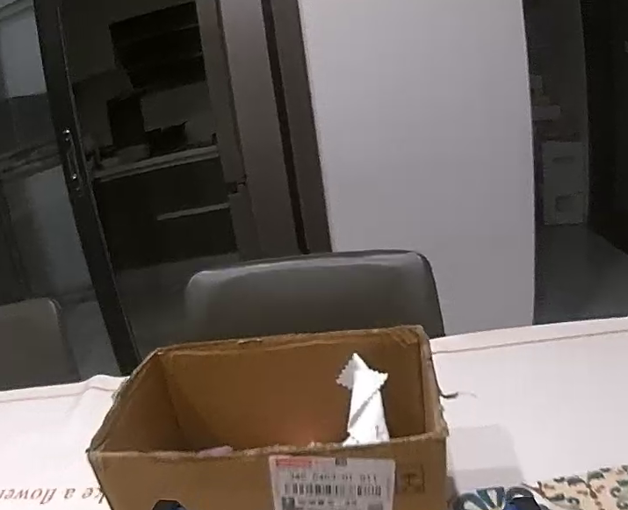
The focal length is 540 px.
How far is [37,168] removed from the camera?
159.4 cm

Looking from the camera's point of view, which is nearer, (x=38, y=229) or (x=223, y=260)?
(x=38, y=229)

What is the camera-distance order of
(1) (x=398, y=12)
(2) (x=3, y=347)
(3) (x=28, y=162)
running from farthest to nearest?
(3) (x=28, y=162), (1) (x=398, y=12), (2) (x=3, y=347)

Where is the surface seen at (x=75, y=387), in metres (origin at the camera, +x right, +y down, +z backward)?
(-0.356, 0.182, -0.730)

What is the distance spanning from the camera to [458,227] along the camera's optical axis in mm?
1489

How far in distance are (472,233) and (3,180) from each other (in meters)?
1.507

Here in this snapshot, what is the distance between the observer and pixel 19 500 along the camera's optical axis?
0.493 metres

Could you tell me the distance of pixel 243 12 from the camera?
4.863 ft

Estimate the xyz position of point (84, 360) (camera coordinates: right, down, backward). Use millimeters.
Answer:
(-838, 353, -1823)

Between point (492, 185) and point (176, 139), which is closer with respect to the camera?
point (492, 185)

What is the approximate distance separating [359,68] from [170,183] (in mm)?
2286

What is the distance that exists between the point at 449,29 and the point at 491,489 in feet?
4.013

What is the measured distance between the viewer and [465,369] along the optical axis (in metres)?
0.620

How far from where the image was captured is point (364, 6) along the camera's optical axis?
131.4cm

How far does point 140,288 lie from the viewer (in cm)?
328.2

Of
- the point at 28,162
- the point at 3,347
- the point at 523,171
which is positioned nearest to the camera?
the point at 3,347

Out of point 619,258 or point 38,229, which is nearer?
point 38,229

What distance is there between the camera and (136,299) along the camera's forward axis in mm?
3080

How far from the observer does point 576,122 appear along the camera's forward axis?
129.77 inches

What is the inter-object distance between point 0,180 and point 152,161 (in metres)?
1.796

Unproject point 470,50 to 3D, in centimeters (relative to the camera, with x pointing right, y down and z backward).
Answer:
(40.0, -56.0, -133.4)

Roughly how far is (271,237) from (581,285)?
1.689 metres

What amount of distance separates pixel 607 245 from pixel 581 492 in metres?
3.093
